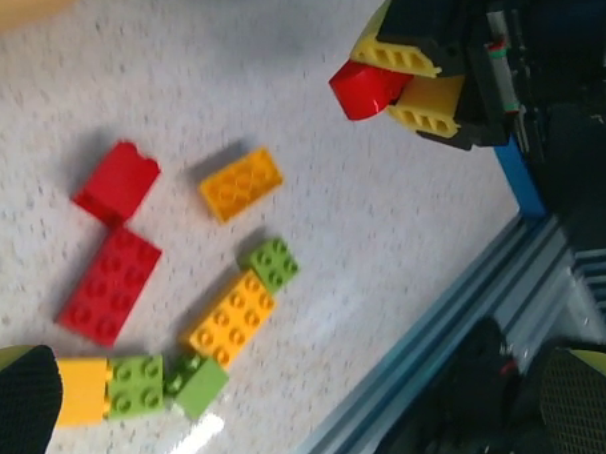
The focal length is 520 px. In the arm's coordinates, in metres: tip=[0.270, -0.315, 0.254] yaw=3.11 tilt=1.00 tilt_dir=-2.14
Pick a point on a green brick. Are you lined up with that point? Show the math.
Green brick: pixel (135, 388)
Going straight down, the gripper lands at: (18, 363)
Gap right in the picture ~ 0.058 m
Gap up in the picture ~ -0.012 m
Picture right, in the arm's axes = (cos(yaw), sin(yaw)) = (cos(3.11), sin(3.11)) = (-1.000, 0.032)
Picture up, in the arm's axes = (-sin(yaw), cos(yaw)) = (-0.032, -1.000)
Move = gap right * picture right + gap up * picture up = 0.058 * (-1.000, 0.032) + (-0.012) * (-0.032, -1.000) = (-0.058, 0.014) m
New position = tip + move = (0.270, -0.315) + (-0.058, 0.014) = (0.212, -0.301) m
Length of the move = sqrt((-0.058)**2 + 0.014**2) = 0.060 m
Lined up (within 0.02 m)? 0.060 >= 0.02, so no
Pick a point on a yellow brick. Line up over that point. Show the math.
Yellow brick: pixel (237, 185)
Going straight down, the gripper lands at: (18, 363)
Gap right in the picture ~ 0.117 m
Gap up in the picture ~ 0.120 m
Picture right, in the arm's axes = (cos(yaw), sin(yaw)) = (cos(3.11), sin(3.11)) = (-1.000, 0.032)
Picture up, in the arm's axes = (-sin(yaw), cos(yaw)) = (-0.032, -1.000)
Move = gap right * picture right + gap up * picture up = 0.117 * (-1.000, 0.032) + 0.120 * (-0.032, -1.000) = (-0.121, -0.116) m
New position = tip + move = (0.270, -0.315) + (-0.121, -0.116) = (0.149, -0.431) m
Length of the move = sqrt((-0.121)**2 + (-0.116)**2) = 0.168 m
Already lined up (within 0.02 m)? 0.168 >= 0.02, so no
